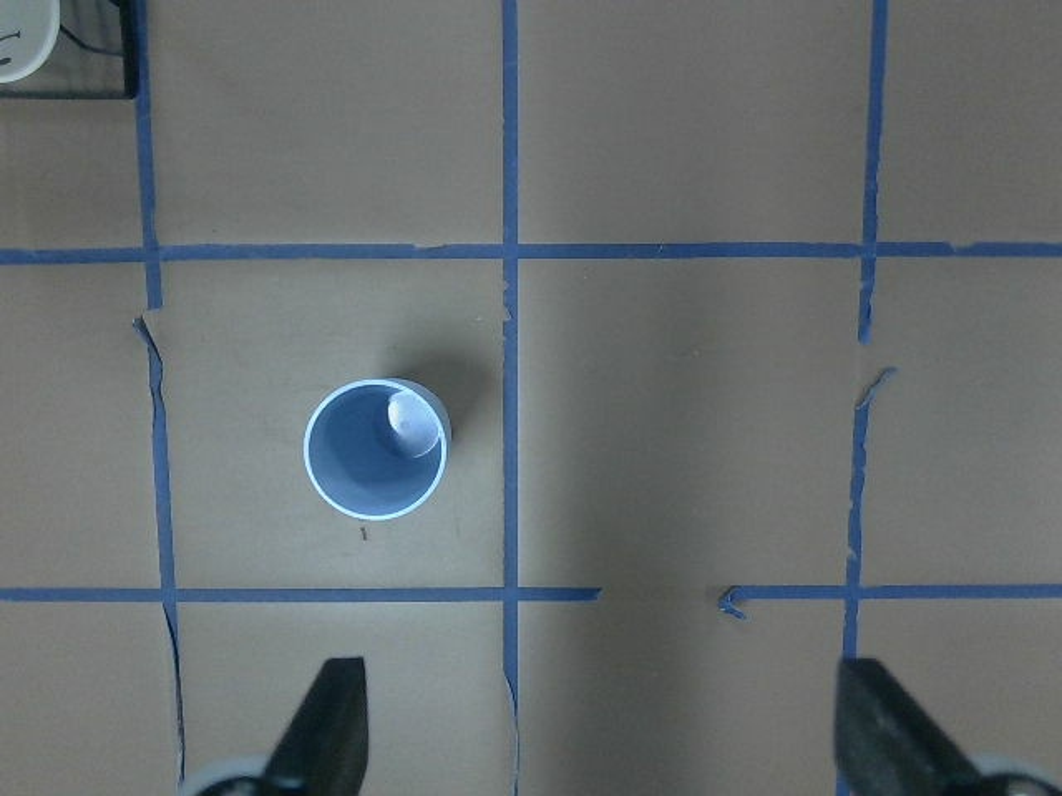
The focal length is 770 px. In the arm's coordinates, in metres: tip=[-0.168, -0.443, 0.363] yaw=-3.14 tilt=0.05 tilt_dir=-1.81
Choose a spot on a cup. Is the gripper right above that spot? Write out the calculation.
Cup: pixel (377, 435)
Going straight down, the gripper lands at: (551, 451)
Error right in the image ≈ -0.119 m
Error up in the image ≈ 0.013 m
Image right, in the arm's axes = (cos(yaw), sin(yaw)) = (cos(-3.14), sin(-3.14)) = (-1.000, -0.002)
Image up, in the arm's axes = (-sin(yaw), cos(yaw)) = (0.002, -1.000)
Move = error right · image right + error up · image up = -0.119 · (-1.000, -0.002) + 0.013 · (0.002, -1.000) = (0.119, -0.013) m
New position = tip + move = (-0.168, -0.443) + (0.119, -0.013) = (-0.049, -0.456) m
Length of the move = √(0.119² + (-0.013)²) = 0.120 m
Lined up (within 0.02 m)? 0.120 ≥ 0.02, so no
